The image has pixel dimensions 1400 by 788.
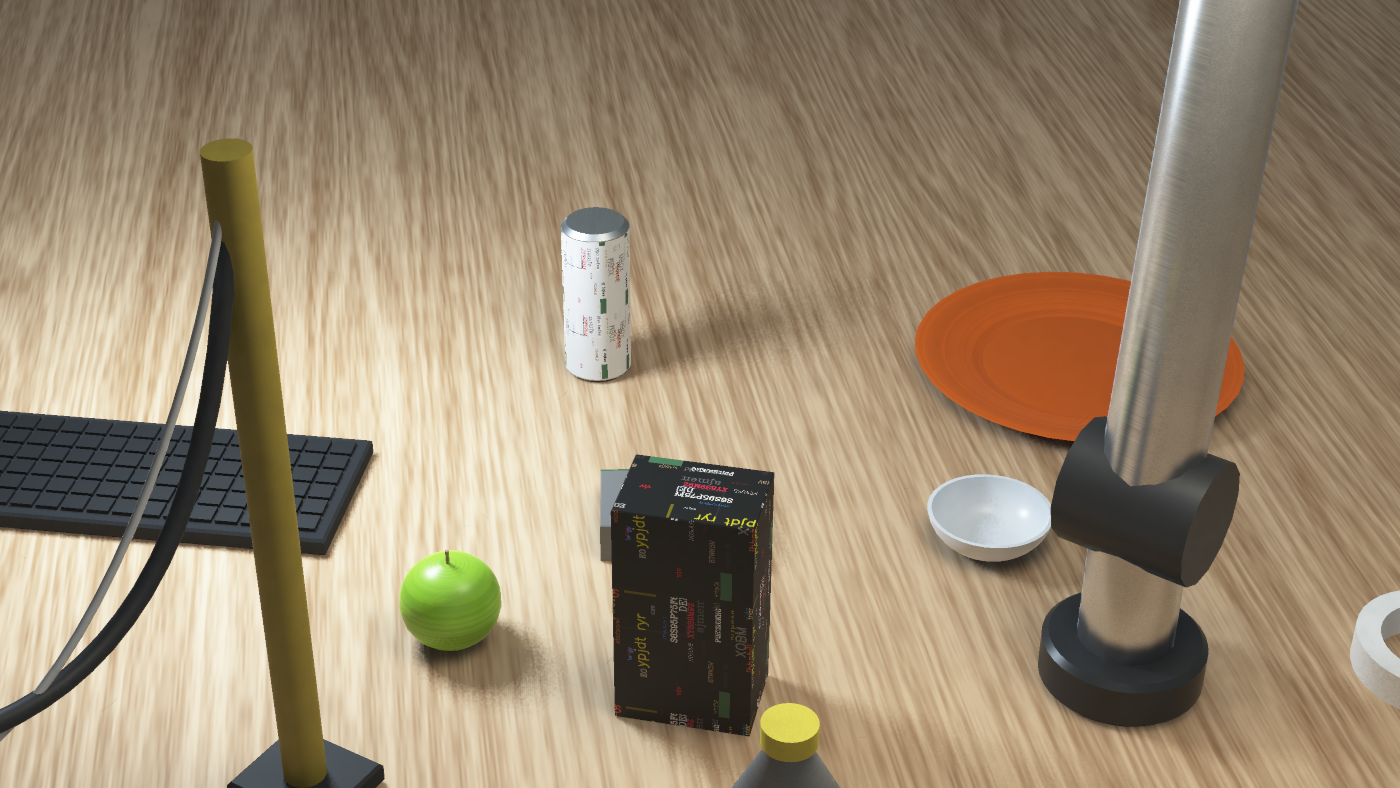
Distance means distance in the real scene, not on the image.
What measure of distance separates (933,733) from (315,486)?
19.42 inches

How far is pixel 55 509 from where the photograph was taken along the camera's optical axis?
151.8 cm

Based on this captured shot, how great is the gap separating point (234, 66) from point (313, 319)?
540mm

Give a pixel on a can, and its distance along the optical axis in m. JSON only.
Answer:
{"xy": [596, 294], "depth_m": 1.644}

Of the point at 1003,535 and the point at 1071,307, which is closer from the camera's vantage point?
the point at 1003,535

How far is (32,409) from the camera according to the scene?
165.5 centimetres

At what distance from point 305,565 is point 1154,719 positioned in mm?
590

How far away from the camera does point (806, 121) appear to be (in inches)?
82.79

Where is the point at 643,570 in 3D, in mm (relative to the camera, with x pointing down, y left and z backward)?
(107, 34, -1287)

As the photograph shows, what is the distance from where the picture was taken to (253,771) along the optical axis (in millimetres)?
1290

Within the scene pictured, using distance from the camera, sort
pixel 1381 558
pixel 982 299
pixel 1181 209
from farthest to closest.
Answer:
pixel 982 299 > pixel 1381 558 > pixel 1181 209

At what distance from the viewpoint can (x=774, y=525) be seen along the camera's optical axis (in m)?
1.53

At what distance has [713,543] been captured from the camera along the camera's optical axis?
1.26m

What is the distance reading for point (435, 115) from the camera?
6.920 ft

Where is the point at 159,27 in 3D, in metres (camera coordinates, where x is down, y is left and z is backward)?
(-0.397, 0.585, -2.291)

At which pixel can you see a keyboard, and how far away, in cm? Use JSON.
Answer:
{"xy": [116, 460], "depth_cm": 157.2}

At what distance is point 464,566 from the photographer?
4.555 feet

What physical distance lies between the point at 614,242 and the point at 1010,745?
0.52 meters

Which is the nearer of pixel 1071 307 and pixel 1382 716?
pixel 1382 716
